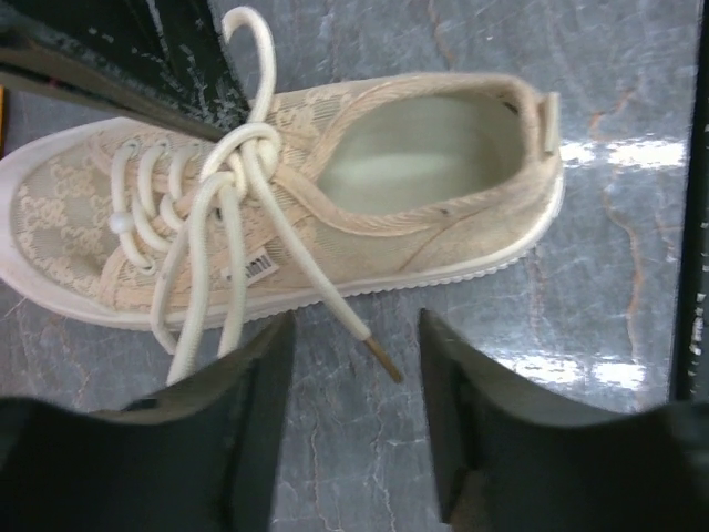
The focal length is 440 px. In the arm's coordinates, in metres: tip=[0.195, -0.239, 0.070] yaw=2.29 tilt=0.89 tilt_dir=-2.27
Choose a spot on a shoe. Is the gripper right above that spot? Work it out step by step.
Shoe: at (419, 180)
Spot straight below the gripper: (382, 305)
Offset right in the image ≈ 0.021 m
Offset up in the image ≈ 0.051 m
Image right, in the arm's axes = (cos(yaw), sin(yaw)) = (cos(2.29), sin(2.29)) = (-0.659, 0.752)
Image up, in the arm's axes = (-sin(yaw), cos(yaw)) = (-0.752, -0.659)
Move = offset right · image right + offset up · image up = 0.021 · (-0.659, 0.752) + 0.051 · (-0.752, -0.659) = (-0.052, -0.018) m
Goal = tip + move = (0.195, -0.239) + (-0.052, -0.018) = (0.143, -0.257) m
Distance to move = √((-0.052)² + (-0.018)²) = 0.055 m
Lined up (within 0.02 m)? 0.055 ≥ 0.02, so no
